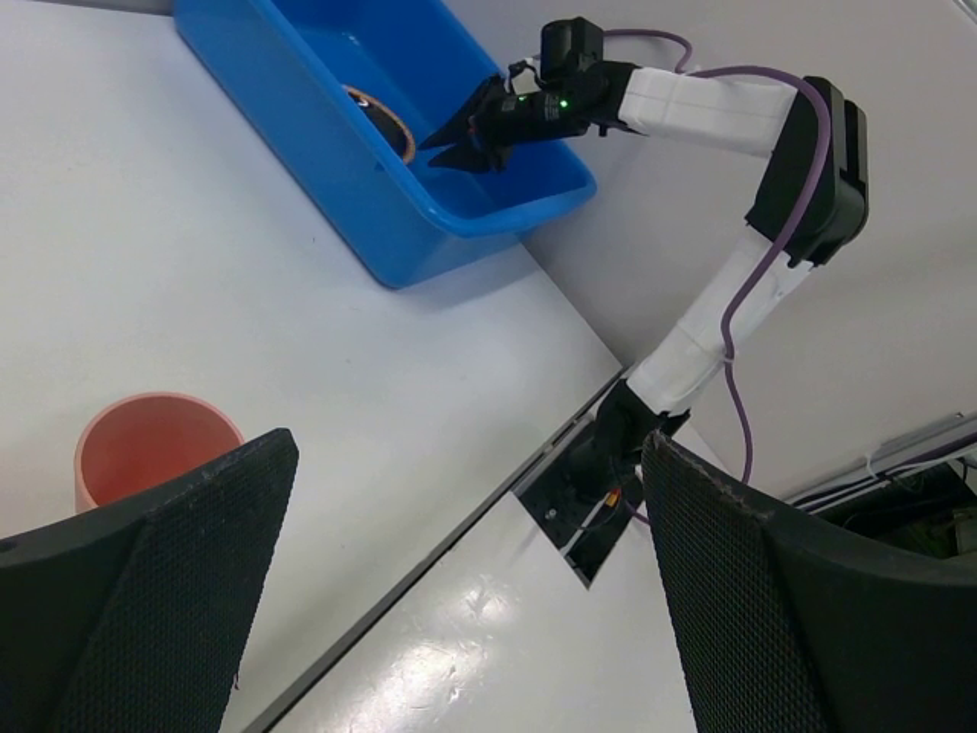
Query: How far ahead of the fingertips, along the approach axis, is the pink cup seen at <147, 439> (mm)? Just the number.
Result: 117
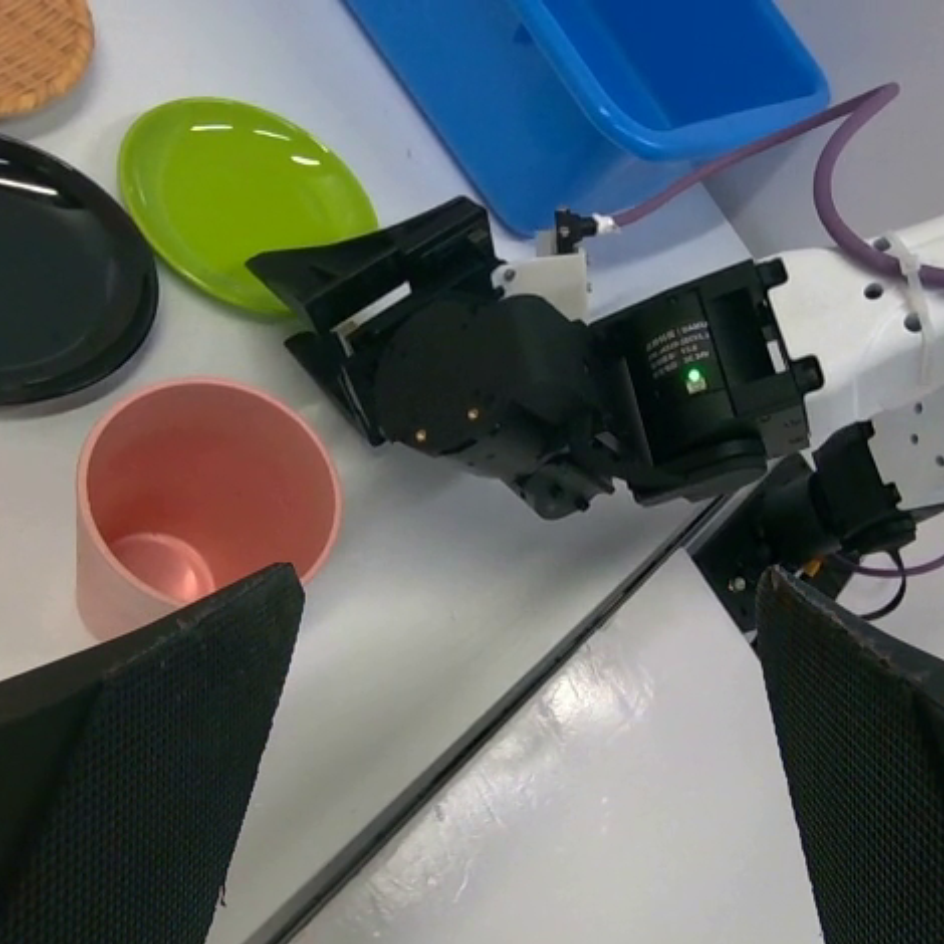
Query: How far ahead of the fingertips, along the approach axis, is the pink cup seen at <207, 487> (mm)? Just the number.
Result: 128
